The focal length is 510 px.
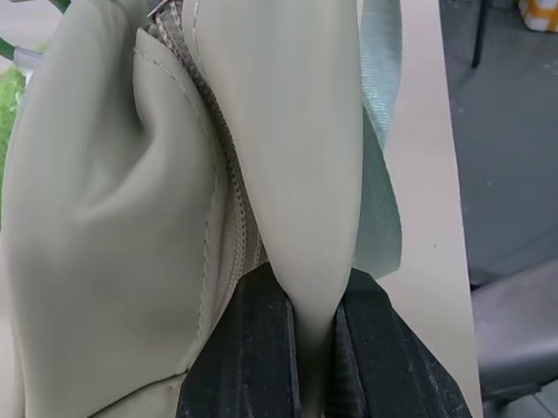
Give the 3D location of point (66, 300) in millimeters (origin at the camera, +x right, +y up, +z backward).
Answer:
(-37, -16, -86)

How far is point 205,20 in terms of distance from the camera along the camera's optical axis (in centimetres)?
8.7

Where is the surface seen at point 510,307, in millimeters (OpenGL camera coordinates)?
(192, -82, -428)

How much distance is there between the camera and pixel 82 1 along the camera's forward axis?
0.094 metres

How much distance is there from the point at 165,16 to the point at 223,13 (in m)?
0.015

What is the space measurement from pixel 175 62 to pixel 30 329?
54mm

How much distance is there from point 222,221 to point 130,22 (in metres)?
0.042

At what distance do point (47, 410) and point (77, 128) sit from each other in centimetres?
5.6

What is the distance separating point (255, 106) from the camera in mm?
80

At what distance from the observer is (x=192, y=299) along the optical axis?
101 mm

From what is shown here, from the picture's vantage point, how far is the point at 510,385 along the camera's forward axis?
1.406 feet

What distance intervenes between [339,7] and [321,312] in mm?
51

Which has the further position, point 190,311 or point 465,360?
point 465,360

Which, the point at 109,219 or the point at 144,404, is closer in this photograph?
the point at 109,219

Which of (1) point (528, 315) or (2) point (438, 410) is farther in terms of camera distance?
(1) point (528, 315)

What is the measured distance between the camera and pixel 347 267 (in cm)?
7.4

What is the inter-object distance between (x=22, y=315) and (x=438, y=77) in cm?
32.3

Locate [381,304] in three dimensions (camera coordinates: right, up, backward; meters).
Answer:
(0.014, -0.014, -0.072)

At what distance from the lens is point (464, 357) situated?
8.29 inches

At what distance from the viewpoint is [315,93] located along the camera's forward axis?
0.082 m

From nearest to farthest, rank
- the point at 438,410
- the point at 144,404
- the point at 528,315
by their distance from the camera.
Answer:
the point at 438,410, the point at 144,404, the point at 528,315

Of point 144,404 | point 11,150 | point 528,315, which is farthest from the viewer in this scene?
point 528,315

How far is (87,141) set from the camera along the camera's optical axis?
8.6 cm
